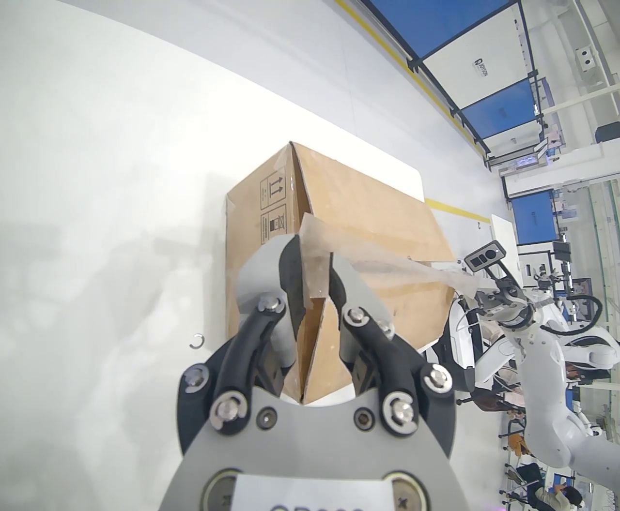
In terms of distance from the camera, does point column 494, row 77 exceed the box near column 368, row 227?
yes
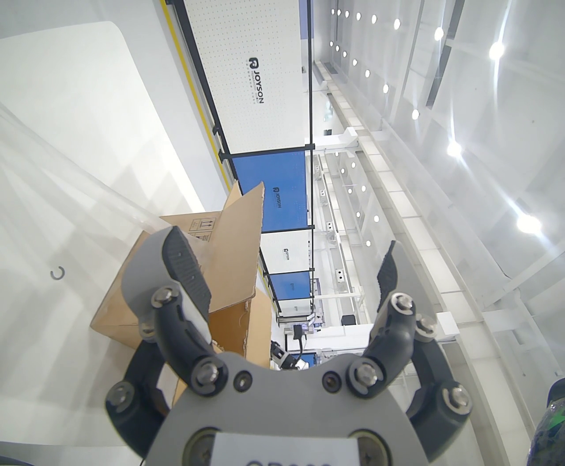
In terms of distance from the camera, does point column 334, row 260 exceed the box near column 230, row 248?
yes
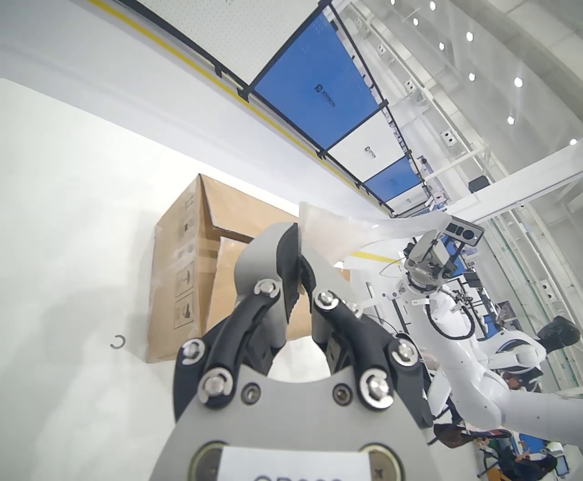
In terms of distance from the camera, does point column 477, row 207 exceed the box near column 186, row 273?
yes
